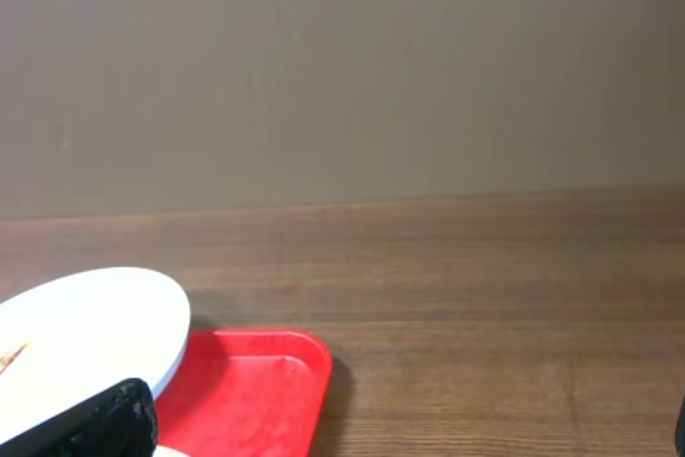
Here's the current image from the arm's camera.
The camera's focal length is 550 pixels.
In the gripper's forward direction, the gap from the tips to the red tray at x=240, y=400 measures 20 centimeters.
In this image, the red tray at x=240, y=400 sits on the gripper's left.
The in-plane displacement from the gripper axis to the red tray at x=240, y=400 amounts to 12 centimeters left and 19 centimeters down.
